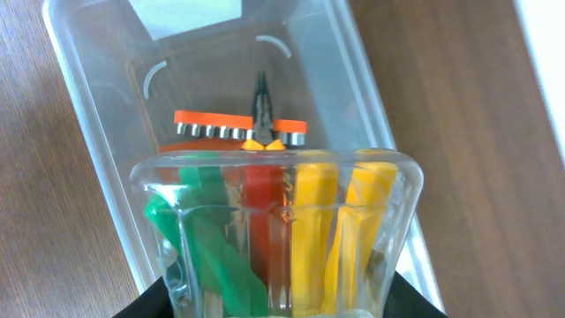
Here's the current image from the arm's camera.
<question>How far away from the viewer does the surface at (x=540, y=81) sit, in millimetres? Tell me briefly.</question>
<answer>Measured from the camera, the surface at (x=540, y=81) is 343 mm away.</answer>
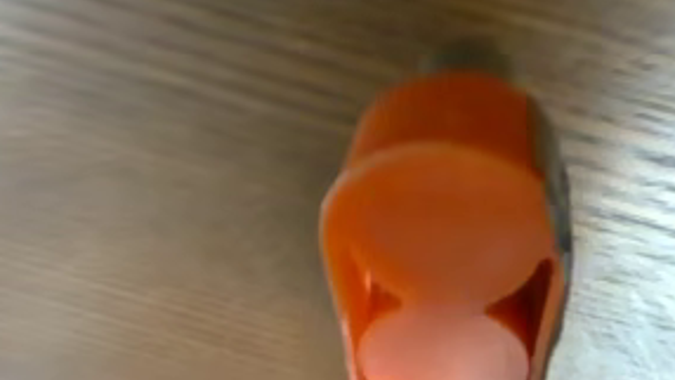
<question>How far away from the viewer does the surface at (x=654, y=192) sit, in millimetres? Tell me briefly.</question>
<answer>Measured from the camera, the surface at (x=654, y=192) is 81 mm away.</answer>
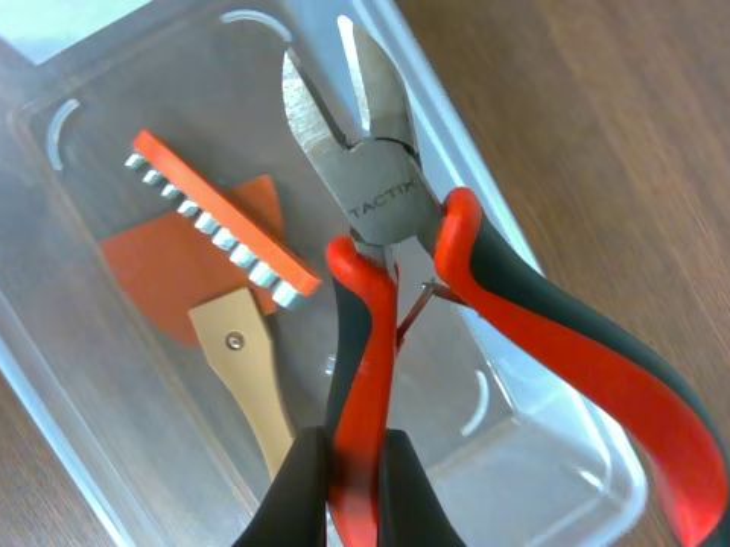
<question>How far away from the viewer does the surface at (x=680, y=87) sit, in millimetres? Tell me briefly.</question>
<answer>Measured from the camera, the surface at (x=680, y=87) is 304 mm away.</answer>
